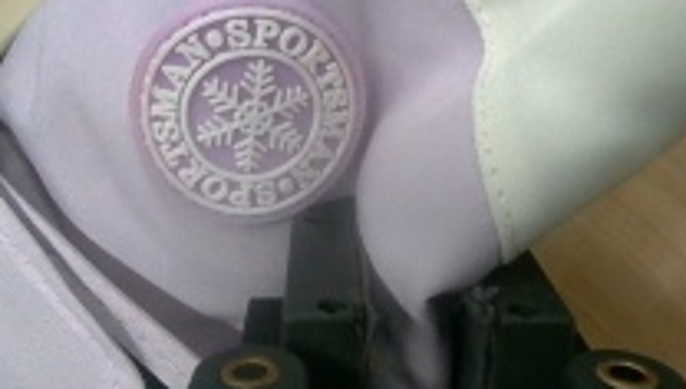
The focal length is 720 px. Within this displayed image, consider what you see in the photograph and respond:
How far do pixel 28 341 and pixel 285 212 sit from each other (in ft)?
0.131

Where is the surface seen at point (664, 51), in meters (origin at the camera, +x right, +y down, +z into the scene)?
(0.033, -0.015, 0.076)

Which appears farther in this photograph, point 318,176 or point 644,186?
point 644,186

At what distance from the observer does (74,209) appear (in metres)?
0.099

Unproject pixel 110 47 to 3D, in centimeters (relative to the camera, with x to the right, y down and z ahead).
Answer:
(-2.9, -1.8, 9.0)

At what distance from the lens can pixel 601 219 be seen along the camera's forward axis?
0.731 feet

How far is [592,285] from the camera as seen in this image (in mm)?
214

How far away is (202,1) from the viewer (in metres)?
0.085

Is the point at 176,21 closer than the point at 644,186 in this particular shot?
Yes

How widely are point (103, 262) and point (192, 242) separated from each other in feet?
0.045

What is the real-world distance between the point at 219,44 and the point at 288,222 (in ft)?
0.082

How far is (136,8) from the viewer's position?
0.088 metres

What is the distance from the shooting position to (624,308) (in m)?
0.207

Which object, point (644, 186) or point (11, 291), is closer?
point (11, 291)

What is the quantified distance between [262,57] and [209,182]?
0.018 m

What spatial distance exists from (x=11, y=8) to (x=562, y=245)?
295mm

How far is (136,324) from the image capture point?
94 millimetres

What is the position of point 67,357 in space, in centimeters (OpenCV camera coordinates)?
(-3.7, 2.2, 9.5)

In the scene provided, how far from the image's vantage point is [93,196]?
9.8 centimetres

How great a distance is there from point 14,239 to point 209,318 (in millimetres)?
29

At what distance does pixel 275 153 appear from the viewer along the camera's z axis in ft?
0.299
